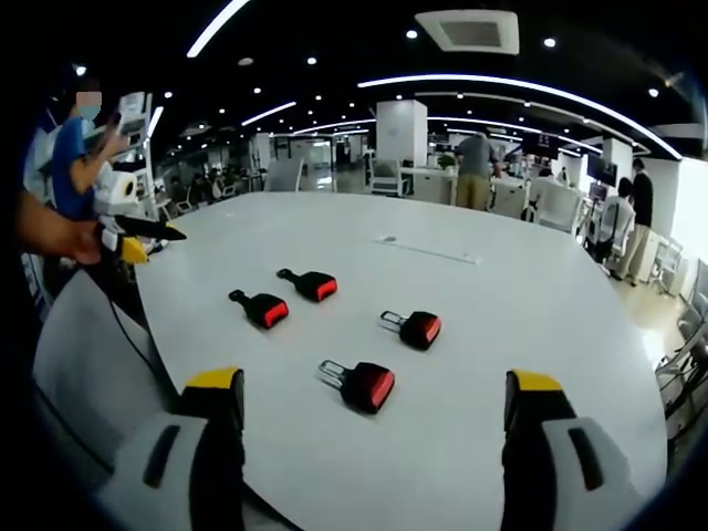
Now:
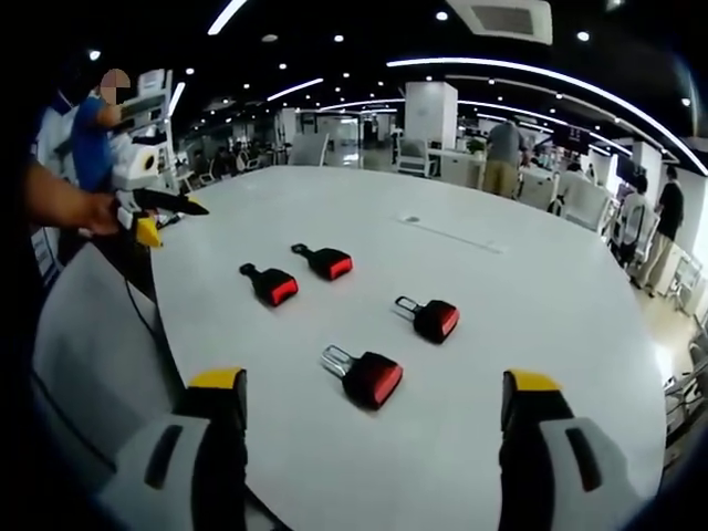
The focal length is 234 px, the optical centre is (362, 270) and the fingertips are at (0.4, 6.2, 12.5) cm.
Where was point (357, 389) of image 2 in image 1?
[355, 396]
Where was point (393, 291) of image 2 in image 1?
[377, 307]
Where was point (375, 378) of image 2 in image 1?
[371, 385]
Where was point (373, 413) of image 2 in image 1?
[371, 417]
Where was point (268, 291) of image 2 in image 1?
[260, 315]
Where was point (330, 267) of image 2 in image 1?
[316, 289]
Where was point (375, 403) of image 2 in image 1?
[373, 407]
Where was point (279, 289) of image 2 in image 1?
[271, 312]
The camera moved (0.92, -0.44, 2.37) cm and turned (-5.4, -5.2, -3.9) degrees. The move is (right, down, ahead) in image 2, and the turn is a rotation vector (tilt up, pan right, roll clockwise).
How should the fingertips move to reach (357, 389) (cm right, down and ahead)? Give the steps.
In image 1: (355, 396)
Lens distortion: too large to triangulate
Depth by eye ≈ 20.1 cm
Right of the camera ≈ -0.4 cm
Down from the camera ≈ 11.3 cm
Offset = (right, down, depth) - fingertips = (-0.4, 11.3, 20.1) - (0.4, 6.2, 12.5) = (-0.8, 5.1, 7.6) cm
Between the fingers? no
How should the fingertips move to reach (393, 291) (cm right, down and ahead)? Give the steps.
In image 1: (377, 307)
Lens distortion: small
Without the rotation = (377, 307) rotated by (5.4, 5.2, 3.9) degrees = (396, 287)
Parallax in y = 287 - 291 = -4 px, too small to triangulate
Depth by eye ≈ 35.1 cm
Right of the camera = (x - centre x) × depth / focal length = (393 - 362) × 35.1 / 234 = 4.7 cm
Down from the camera = (y - centre y) × depth / focal length = (291 - 270) × 35.1 / 234 = 3.1 cm
Offset = (right, down, depth) - fingertips = (4.7, 3.1, 35.1) - (0.4, 6.2, 12.5) = (4.3, -3.1, 22.6) cm
Between the fingers? no
